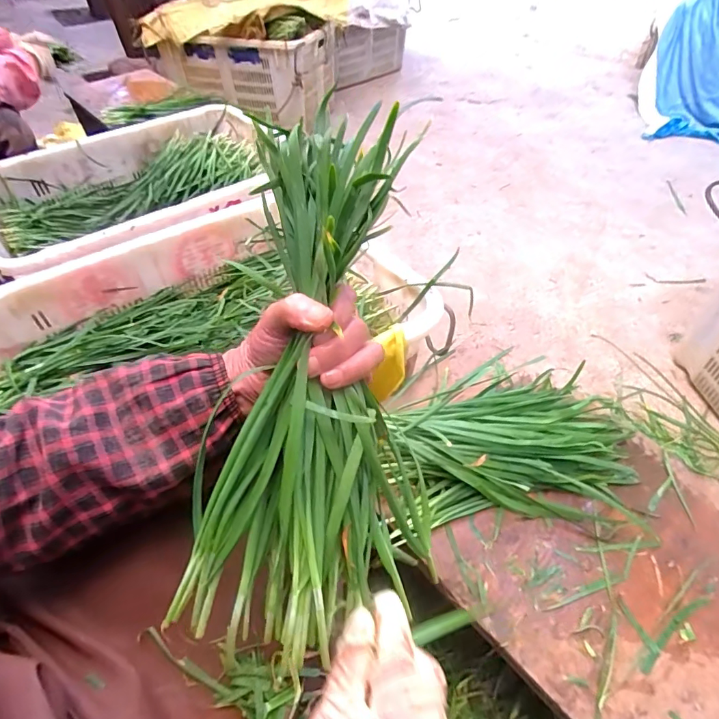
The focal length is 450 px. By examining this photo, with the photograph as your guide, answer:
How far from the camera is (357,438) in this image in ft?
1.026

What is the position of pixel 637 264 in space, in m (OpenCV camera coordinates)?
(0.824, -0.281, 1.321)

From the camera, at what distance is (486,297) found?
4.120ft

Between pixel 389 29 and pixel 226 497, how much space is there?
8.356 feet

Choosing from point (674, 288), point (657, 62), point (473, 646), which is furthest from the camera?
point (657, 62)

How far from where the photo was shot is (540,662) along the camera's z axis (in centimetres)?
44.8

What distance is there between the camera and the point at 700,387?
990 millimetres

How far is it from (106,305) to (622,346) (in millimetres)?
1158

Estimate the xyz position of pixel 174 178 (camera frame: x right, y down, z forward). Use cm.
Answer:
(-45.4, -44.6, 109.4)

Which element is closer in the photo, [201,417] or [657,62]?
[201,417]

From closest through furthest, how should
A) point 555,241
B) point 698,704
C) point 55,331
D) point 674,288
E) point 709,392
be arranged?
1. point 698,704
2. point 55,331
3. point 709,392
4. point 674,288
5. point 555,241

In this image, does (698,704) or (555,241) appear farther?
(555,241)

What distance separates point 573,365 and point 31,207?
133.4 centimetres

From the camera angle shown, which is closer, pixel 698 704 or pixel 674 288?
pixel 698 704

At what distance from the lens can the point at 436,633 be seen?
0.887 ft

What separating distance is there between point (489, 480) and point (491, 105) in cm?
220.5

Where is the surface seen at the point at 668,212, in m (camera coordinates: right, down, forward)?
(1.059, -0.503, 1.528)

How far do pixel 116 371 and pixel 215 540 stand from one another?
155mm

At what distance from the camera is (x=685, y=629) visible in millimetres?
468

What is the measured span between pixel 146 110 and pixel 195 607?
133.1 centimetres

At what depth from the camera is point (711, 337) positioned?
946 millimetres

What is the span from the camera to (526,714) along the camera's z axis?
0.630 metres

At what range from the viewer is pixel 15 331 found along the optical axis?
73.5cm
